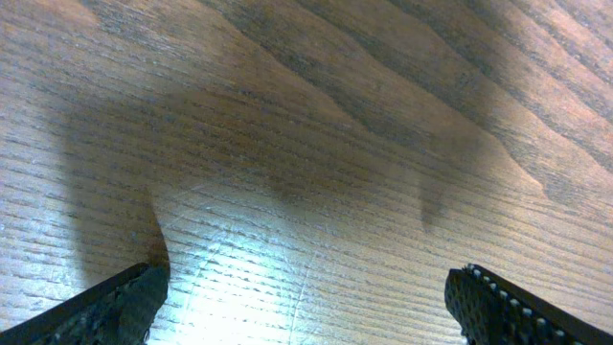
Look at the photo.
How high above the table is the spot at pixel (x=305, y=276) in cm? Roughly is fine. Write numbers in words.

zero centimetres

